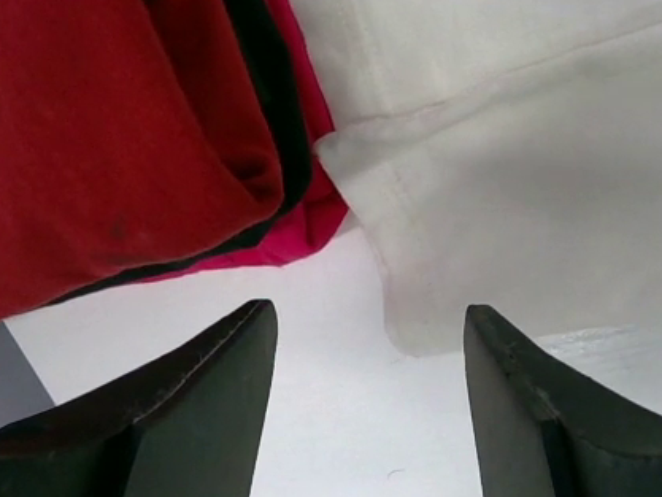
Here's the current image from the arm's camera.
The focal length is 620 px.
What's the distance from my viewpoint to the cloth @ (83, 138)?
[A] 2 centimeters [B] 7 centimeters [C] 13 centimeters [D] 4 centimeters
Answer: C
does the tool need to go right to center on the cloth @ (83, 138)
[A] Yes [B] No
Answer: B
